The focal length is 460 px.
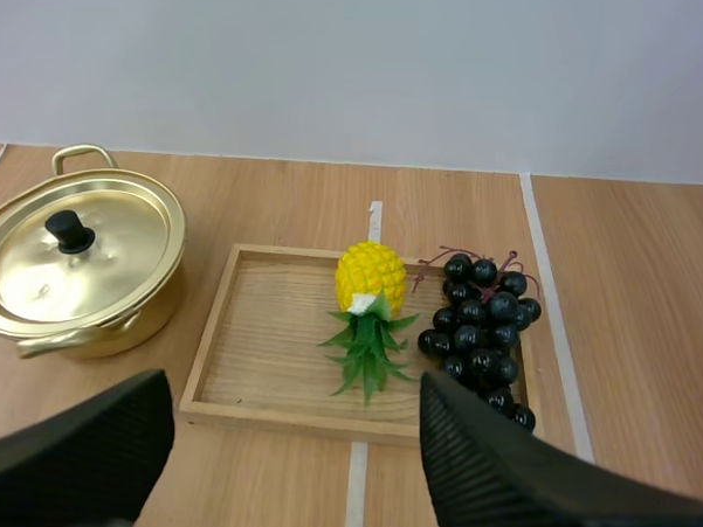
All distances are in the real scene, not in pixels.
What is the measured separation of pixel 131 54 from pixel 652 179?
1.854 feet

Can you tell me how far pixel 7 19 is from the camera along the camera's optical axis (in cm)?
42.0

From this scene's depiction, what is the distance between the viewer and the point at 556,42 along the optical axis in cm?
39.7

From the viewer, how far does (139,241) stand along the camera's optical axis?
0.361 meters

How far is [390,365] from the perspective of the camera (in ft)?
1.072

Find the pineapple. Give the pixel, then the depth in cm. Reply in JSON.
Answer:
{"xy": [371, 282], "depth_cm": 34.4}

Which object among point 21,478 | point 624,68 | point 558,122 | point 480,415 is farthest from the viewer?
point 558,122

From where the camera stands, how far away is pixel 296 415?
12.75 inches

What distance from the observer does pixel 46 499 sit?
7.0 centimetres

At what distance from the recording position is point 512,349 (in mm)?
366

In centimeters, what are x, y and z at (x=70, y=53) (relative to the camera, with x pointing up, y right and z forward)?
(20.8, -27.7, 44.2)

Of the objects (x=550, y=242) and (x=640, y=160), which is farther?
(x=640, y=160)

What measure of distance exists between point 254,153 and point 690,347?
1.545ft

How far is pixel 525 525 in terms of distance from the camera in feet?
0.204

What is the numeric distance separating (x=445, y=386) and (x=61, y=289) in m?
0.327

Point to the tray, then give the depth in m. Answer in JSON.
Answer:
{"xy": [274, 334], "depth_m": 0.381}

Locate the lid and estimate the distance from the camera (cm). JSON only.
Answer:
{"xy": [75, 252], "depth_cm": 34.4}

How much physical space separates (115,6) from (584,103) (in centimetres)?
44.6

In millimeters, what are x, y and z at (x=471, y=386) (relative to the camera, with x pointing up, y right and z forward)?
(-87, 85, 318)

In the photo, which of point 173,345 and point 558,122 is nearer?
point 173,345
